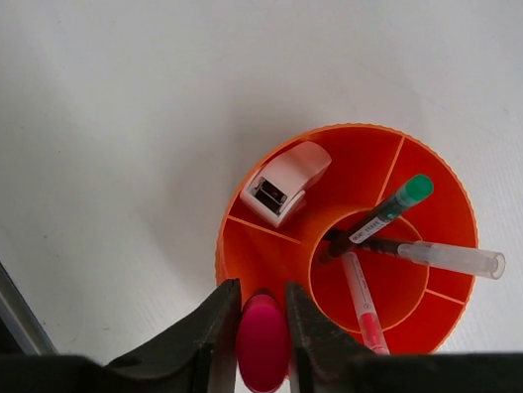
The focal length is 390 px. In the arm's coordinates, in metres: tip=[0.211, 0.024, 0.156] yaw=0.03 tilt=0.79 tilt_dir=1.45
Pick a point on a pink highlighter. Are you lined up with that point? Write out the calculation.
Pink highlighter: pixel (262, 344)
Where the gripper would land if lowered vertically: (263, 286)
Gap right in the picture ≈ -0.003 m
Gap up in the picture ≈ -0.010 m
Picture right, in the arm's axes = (cos(yaw), sin(yaw)) = (cos(0.03), sin(0.03)) = (1.000, 0.030)
Picture up, in the arm's axes = (-sin(yaw), cos(yaw)) = (-0.030, 1.000)
Move = gap right · picture right + gap up · picture up = -0.003 · (1.000, 0.030) + (-0.010) · (-0.030, 1.000) = (-0.003, -0.010) m
Goal = tip + move = (0.211, 0.024) + (-0.003, -0.010) = (0.208, 0.014) m
Length of the move = √((-0.003)² + (-0.010)²) = 0.010 m
Lined up (within 0.02 m)? 0.010 < 0.02, so yes
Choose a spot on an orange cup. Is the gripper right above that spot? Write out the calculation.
Orange cup: pixel (419, 300)
Where the gripper would land if lowered vertically: (263, 286)
Gap right in the picture ≈ 0.082 m
Gap up in the picture ≈ -0.017 m
Picture right, in the arm's axes = (cos(yaw), sin(yaw)) = (cos(0.03), sin(0.03)) = (1.000, 0.030)
Picture up, in the arm's axes = (-sin(yaw), cos(yaw)) = (-0.030, 1.000)
Move = gap right · picture right + gap up · picture up = 0.082 · (1.000, 0.030) + (-0.017) · (-0.030, 1.000) = (0.083, -0.015) m
Goal = tip + move = (0.211, 0.024) + (0.083, -0.015) = (0.294, 0.009) m
Length of the move = √(0.083² + (-0.015)²) = 0.084 m
Lined up (within 0.02 m)? 0.084 ≥ 0.02, so no
